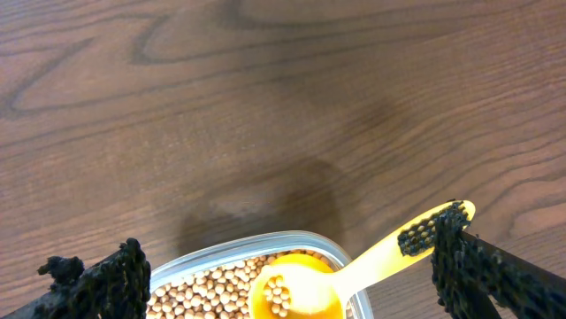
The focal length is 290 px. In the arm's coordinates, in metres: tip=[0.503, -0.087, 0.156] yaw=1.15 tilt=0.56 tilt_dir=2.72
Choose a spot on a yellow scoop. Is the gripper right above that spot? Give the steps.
Yellow scoop: at (321, 288)
Where the gripper would land: (281, 231)
Offset right in the picture ~ 0.025 m
Offset up in the picture ~ -0.035 m
Picture right, in the arm's axes = (cos(yaw), sin(yaw)) = (cos(1.15), sin(1.15)) = (0.408, 0.913)
Picture up, in the arm's axes = (-sin(yaw), cos(yaw)) = (-0.913, 0.408)
Move = offset right * picture right + offset up * picture up = 0.025 * (0.408, 0.913) + (-0.035) * (-0.913, 0.408) = (0.042, 0.009) m
Target = tip + move = (0.503, -0.087) + (0.042, 0.009) = (0.545, -0.078) m
Distance to move = sqrt(0.042**2 + 0.009**2) = 0.043 m
Lined up (within 0.02 m)? 0.043 >= 0.02, so no
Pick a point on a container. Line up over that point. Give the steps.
Container: at (271, 243)
Where the gripper would land: (281, 231)
Offset right in the picture ~ -0.006 m
Offset up in the picture ~ -0.007 m
Picture right, in the arm's axes = (cos(yaw), sin(yaw)) = (cos(1.15), sin(1.15)) = (0.408, 0.913)
Picture up, in the arm's axes = (-sin(yaw), cos(yaw)) = (-0.913, 0.408)
Move = offset right * picture right + offset up * picture up = -0.006 * (0.408, 0.913) + (-0.007) * (-0.913, 0.408) = (0.004, -0.008) m
Target = tip + move = (0.503, -0.087) + (0.004, -0.008) = (0.507, -0.095) m
Distance to move = sqrt(0.004**2 + (-0.008)**2) = 0.009 m
Lined up before the move (within 0.02 m)? 0.009 < 0.02, so yes
